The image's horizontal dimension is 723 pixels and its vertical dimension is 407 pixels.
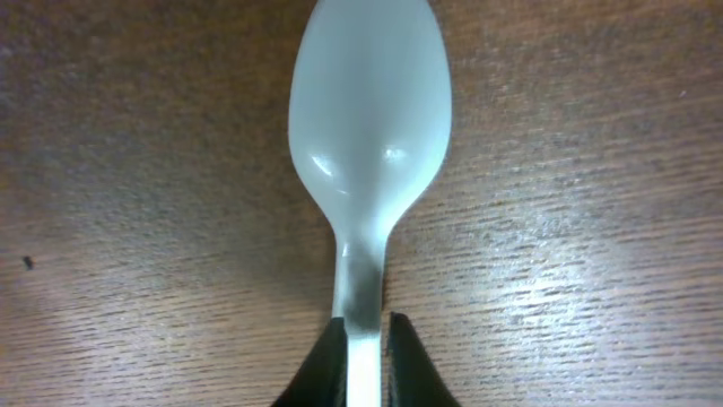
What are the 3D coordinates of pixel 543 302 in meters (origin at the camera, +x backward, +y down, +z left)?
(-0.102, 0.028, -0.052)

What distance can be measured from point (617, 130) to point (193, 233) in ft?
0.349

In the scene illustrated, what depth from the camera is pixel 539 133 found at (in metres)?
0.083

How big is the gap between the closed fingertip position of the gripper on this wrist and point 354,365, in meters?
0.013

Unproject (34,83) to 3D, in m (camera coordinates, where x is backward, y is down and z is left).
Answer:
(-0.083, -0.027, 0.074)

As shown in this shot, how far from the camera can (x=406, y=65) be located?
0.076 metres

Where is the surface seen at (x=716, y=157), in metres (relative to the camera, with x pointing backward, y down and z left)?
(-0.084, -0.010, -0.082)

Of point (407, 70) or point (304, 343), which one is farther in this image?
point (304, 343)

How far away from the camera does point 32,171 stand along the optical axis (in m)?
0.092

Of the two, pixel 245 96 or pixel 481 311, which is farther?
pixel 481 311

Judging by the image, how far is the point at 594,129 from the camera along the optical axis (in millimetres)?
82

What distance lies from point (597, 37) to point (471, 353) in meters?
0.088

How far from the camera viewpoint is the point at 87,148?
89 millimetres

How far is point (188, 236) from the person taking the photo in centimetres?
9.8

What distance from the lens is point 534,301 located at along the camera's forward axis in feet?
0.333

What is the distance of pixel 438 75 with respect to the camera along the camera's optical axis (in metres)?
0.076

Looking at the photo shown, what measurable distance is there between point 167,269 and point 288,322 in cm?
3.7

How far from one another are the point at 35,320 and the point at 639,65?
0.577 ft

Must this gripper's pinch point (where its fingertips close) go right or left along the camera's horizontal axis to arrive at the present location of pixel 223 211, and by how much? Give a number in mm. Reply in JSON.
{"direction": "left", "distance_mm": 35}

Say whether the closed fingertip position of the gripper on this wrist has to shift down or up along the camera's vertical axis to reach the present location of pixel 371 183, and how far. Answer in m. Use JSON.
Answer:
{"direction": "up", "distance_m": 0.039}

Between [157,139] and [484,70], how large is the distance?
0.077 metres

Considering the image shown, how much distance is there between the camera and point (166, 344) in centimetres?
11.4

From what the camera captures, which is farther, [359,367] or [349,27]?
[359,367]

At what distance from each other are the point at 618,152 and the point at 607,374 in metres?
0.072

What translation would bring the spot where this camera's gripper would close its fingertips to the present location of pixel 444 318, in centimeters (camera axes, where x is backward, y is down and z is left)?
(-1.0, -0.1, -2.5)
